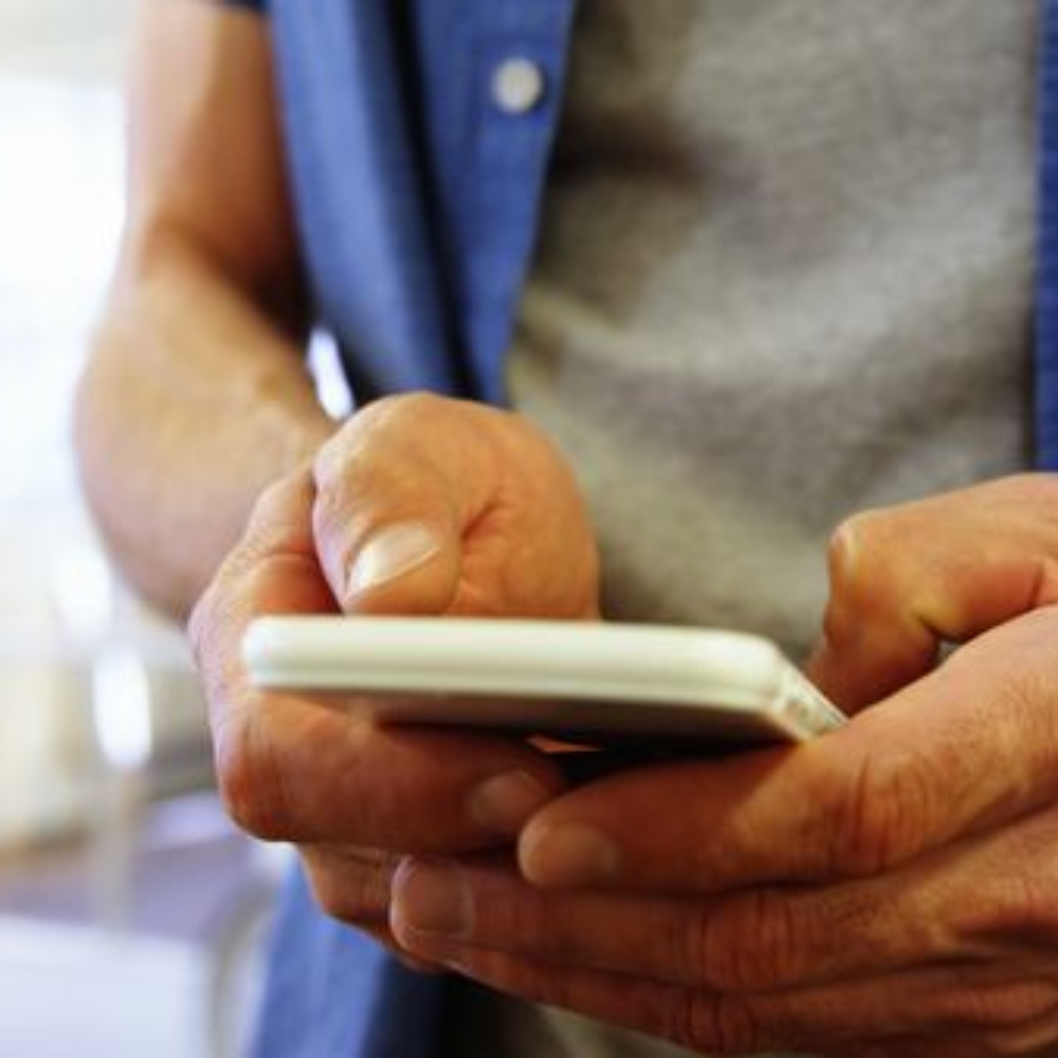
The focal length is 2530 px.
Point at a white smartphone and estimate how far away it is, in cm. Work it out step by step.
Location: (546, 674)
Opposite edges: (245, 649), (840, 712)
Size in the image = √((840 - 245)² + (712 - 649)²) = 598 px
Physical size ≈ 12.5 cm
Distance = focal length · physical size / size in the image = 2530 · 12.5 / 598 = 52.9 cm
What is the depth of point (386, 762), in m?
0.59
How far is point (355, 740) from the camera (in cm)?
59.7
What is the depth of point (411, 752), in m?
0.59
